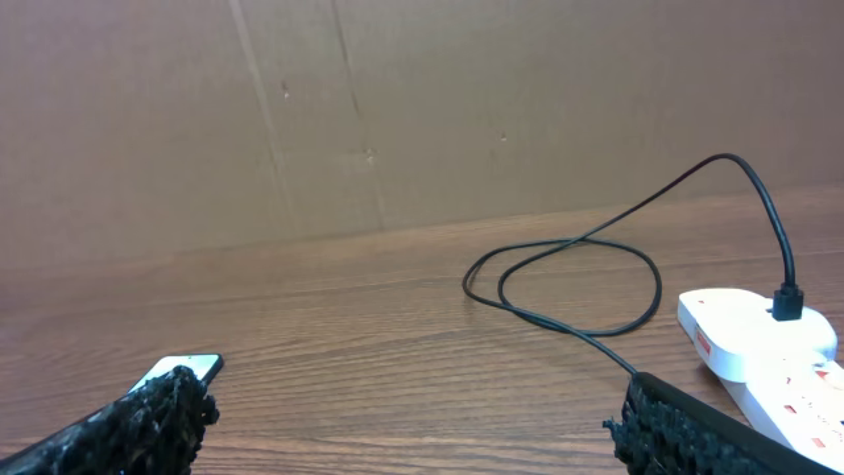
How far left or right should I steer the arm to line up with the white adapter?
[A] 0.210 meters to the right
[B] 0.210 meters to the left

A

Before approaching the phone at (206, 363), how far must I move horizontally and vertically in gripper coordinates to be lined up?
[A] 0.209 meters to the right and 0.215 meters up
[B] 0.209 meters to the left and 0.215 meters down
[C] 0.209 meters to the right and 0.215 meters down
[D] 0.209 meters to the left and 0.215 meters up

B

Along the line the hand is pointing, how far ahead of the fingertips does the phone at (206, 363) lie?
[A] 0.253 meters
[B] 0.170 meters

A

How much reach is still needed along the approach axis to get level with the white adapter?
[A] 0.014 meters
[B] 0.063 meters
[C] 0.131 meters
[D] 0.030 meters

C

